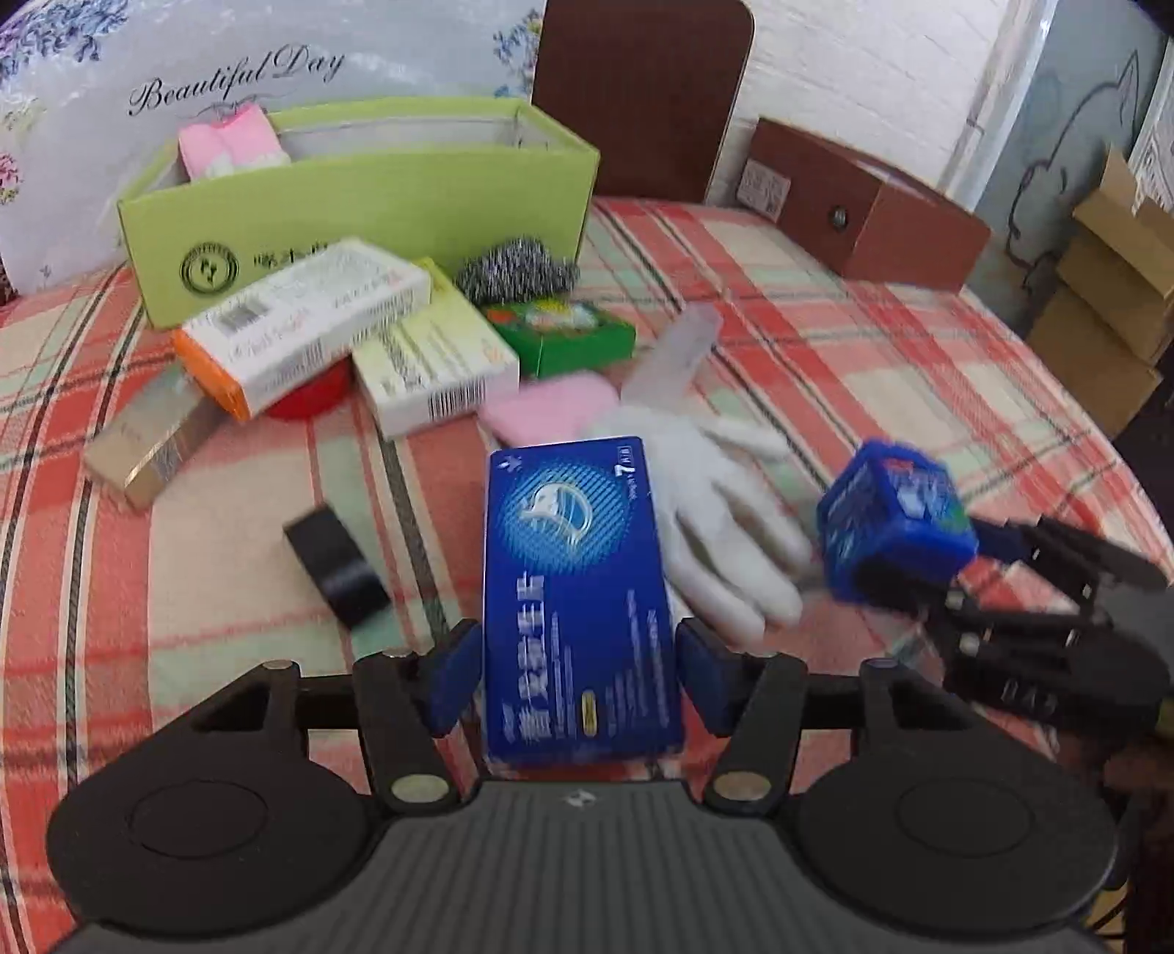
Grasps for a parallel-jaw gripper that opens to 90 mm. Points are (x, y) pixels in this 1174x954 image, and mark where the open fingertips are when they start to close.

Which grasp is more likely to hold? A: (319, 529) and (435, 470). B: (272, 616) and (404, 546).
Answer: B

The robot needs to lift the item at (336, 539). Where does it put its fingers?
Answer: [[291, 614], [386, 552]]

